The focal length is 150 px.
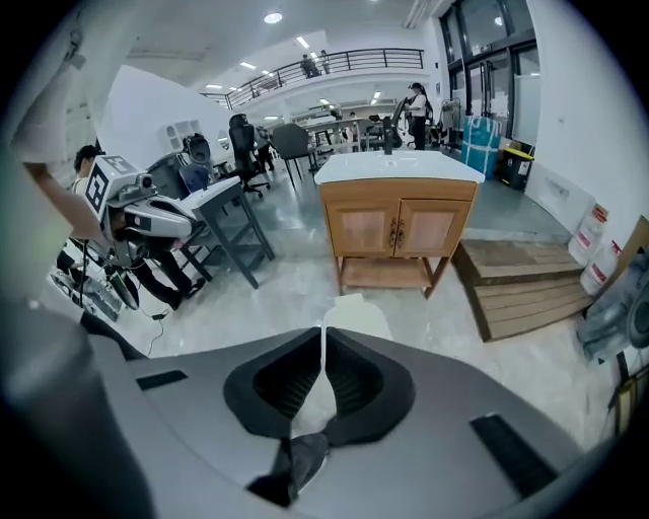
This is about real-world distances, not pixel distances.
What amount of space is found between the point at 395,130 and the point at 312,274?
5.926ft

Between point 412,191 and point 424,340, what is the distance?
0.766 meters

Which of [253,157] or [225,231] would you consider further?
[253,157]

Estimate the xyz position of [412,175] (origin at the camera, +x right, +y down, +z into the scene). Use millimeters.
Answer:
(284, -262, 422)

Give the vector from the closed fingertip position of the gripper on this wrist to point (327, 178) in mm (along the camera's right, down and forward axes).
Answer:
(18, -324, 392)

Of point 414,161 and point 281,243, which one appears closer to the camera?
point 414,161

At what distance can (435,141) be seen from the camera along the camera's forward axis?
3.359 meters

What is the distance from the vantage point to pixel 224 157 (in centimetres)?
338.8

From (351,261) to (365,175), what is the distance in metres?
0.655

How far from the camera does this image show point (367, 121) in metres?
1.472

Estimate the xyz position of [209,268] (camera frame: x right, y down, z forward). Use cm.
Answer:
(-133.8, 12.7, 155.7)

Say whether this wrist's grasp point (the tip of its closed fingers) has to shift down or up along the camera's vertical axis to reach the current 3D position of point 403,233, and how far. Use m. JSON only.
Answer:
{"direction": "up", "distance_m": 0.148}

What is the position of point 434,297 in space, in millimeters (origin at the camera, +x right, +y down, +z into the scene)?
(717, 262, 858)

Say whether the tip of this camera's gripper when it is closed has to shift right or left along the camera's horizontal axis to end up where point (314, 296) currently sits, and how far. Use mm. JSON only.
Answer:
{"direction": "left", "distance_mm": 57}

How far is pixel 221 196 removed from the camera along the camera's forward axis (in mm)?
828

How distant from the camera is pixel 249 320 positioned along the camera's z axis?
0.998 m

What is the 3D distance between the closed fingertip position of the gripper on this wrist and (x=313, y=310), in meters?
0.926

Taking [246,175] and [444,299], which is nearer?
[444,299]

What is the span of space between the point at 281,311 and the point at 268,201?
1.483 m

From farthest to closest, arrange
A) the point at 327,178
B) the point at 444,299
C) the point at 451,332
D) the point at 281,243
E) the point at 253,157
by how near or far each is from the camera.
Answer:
the point at 253,157 → the point at 281,243 → the point at 444,299 → the point at 451,332 → the point at 327,178

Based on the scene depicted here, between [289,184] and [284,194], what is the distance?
1.267ft

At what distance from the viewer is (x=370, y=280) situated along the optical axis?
2.971 feet

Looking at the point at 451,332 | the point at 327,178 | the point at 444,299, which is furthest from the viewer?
the point at 444,299

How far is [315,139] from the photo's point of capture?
3843 mm

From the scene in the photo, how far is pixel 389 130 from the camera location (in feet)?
1.801

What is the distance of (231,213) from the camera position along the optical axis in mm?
1808

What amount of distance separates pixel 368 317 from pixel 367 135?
1858 mm
